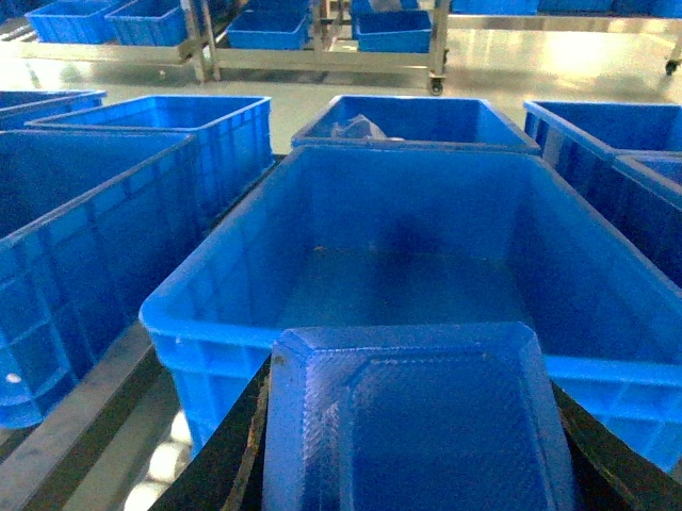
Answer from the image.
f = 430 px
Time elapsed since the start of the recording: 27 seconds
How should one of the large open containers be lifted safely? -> Grip it firmly by opposite sides and keep it level while lifting.
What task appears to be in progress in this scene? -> Bin handling or item sorting
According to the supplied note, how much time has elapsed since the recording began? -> 27 seconds
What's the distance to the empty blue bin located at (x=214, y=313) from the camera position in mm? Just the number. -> 317
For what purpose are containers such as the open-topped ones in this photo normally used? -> Holding and transporting items
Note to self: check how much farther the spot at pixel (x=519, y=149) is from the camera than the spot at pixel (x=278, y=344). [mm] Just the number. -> 509
